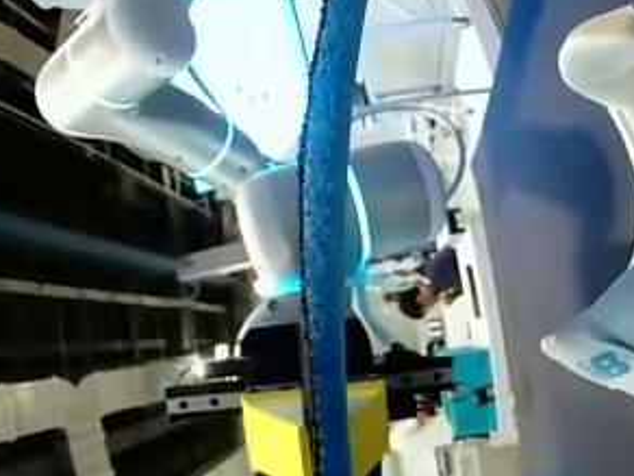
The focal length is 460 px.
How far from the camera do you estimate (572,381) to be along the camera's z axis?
513mm

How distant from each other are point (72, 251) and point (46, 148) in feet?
4.193

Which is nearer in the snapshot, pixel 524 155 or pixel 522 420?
pixel 524 155

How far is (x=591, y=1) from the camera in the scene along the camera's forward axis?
0.303 m

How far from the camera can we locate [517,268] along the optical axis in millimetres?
753

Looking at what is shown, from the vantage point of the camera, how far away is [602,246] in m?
0.389

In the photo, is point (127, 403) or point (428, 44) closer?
point (428, 44)

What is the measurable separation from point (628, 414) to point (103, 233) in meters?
5.889

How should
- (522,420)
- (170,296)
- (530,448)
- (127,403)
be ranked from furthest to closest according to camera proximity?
(170,296)
(127,403)
(522,420)
(530,448)

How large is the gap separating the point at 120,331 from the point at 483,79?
501.3 cm

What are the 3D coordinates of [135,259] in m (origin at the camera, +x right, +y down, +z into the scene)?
(-2.431, 0.200, 5.867)

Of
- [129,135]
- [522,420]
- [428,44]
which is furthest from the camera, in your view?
[428,44]

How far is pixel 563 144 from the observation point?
0.452m

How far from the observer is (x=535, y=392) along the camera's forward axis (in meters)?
0.704

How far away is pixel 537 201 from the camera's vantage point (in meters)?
0.586

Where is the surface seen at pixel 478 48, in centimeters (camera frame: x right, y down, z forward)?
(101.5, -130.2, 273.9)

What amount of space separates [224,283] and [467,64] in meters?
5.845

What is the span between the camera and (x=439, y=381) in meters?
0.200

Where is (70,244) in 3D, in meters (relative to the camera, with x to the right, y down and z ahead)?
(-2.870, -0.068, 4.858)

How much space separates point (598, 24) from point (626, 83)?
32 millimetres

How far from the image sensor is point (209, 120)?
57.9cm

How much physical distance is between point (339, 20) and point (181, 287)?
7159 mm
